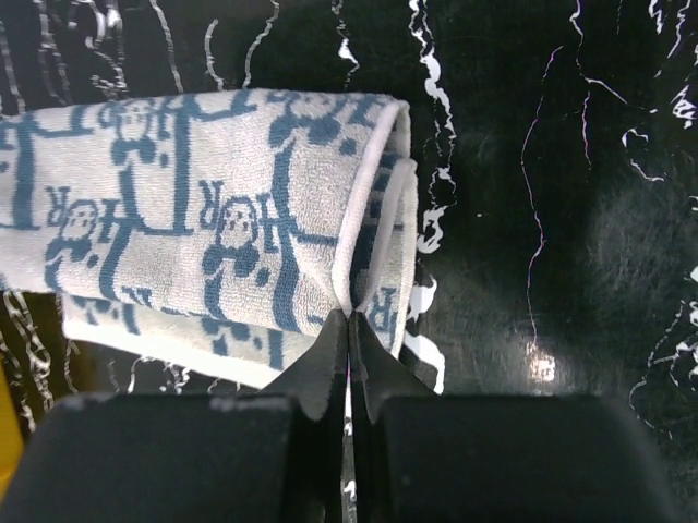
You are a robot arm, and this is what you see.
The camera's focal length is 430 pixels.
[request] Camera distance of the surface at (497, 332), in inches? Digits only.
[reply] 7.8
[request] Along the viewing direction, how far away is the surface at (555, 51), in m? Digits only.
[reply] 0.163
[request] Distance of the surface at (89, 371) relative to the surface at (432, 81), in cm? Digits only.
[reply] 32.3
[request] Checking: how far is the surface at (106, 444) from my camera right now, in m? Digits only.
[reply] 0.032
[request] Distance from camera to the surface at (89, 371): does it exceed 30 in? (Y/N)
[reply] N.
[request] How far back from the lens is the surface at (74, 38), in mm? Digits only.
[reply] 254
